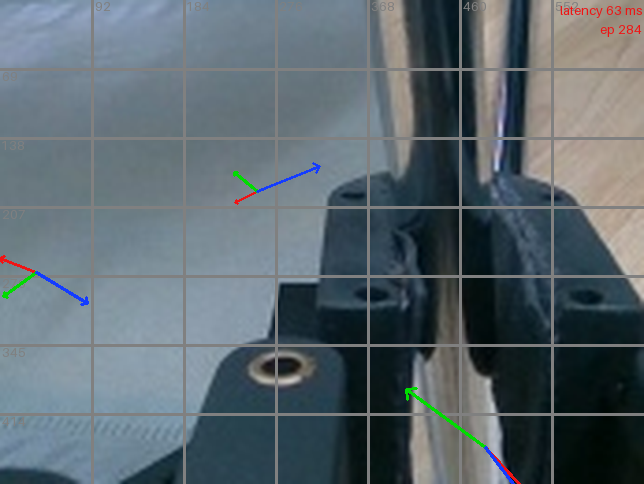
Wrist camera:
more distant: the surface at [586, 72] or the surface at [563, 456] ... The surface at [586, 72].
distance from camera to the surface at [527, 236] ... 3.4 inches.
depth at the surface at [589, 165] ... 8.4 inches.
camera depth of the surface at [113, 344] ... 7.6 inches.
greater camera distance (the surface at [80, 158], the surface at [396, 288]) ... The surface at [80, 158].
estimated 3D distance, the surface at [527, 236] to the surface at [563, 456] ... 0.9 inches.
